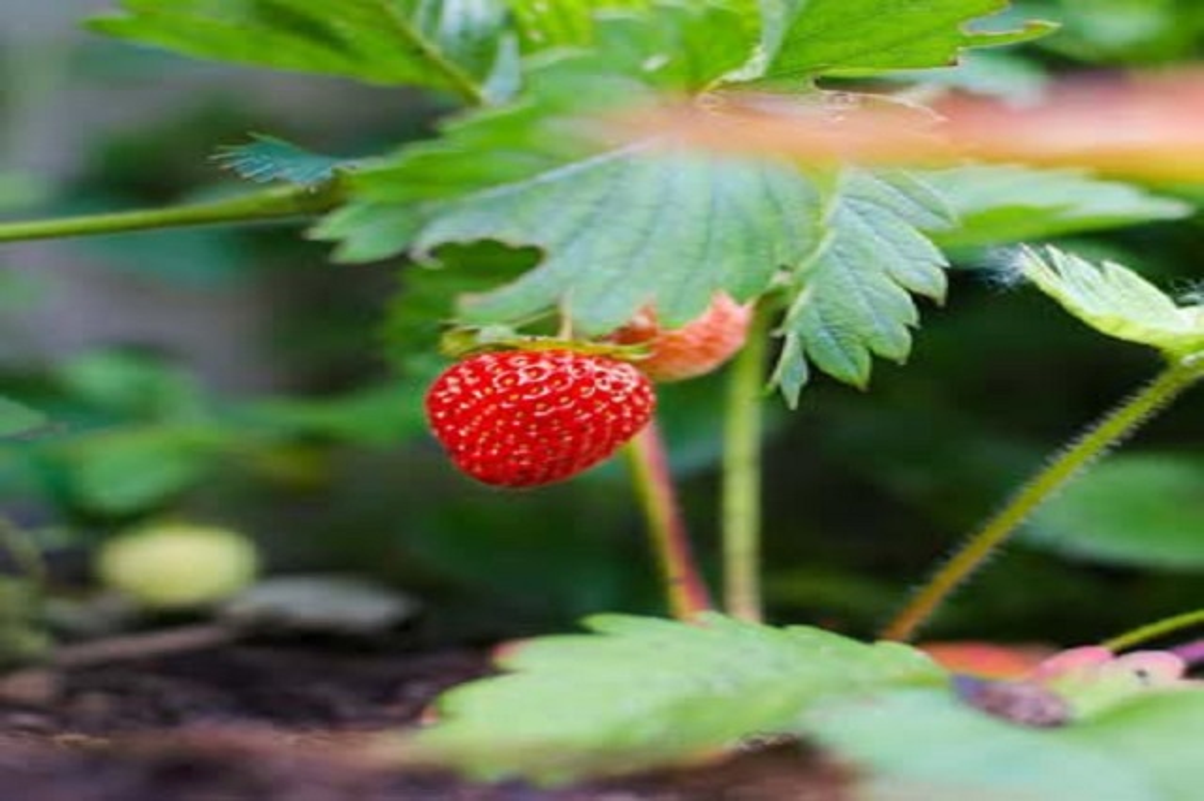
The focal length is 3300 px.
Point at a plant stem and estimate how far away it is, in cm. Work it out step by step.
Pixel: (745, 476)
Edges: (738, 615), (757, 311)
Size in the image = √((757 - 738)² + (615 - 311)²) = 305 px
Actual size ≈ 4.2 cm
Distance from the camera = focal length · actual size / size in the image = 3300 · 4.2 / 305 = 45.4 cm
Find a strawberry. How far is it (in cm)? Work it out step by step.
Pixel: (537, 414)
Edges: (429, 422), (655, 403)
Size in the image = √((655 - 429)² + (422 - 403)²) = 227 px
Actual size ≈ 2.7 cm
Distance from the camera = focal length · actual size / size in the image = 3300 · 2.7 / 227 = 39.3 cm
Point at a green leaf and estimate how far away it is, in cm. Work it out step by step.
Pixel: (649, 694)
Edges: (409, 743), (924, 657)
Size in the image = √((924 - 409)² + (743 - 657)²) = 522 px
Actual size ≈ 5.4 cm
Distance from the camera = focal length · actual size / size in the image = 3300 · 5.4 / 522 = 34.1 cm
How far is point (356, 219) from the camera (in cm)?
41.4
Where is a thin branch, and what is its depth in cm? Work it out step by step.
Pixel: (1041, 493)
Edges: (883, 636), (1195, 369)
Size in the image = √((1195 - 883)² + (636 - 369)²) = 411 px
Actual size ≈ 4.9 cm
Distance from the camera = focal length · actual size / size in the image = 3300 · 4.9 / 411 = 39.3 cm
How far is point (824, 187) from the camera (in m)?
0.395
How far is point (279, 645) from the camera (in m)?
0.549
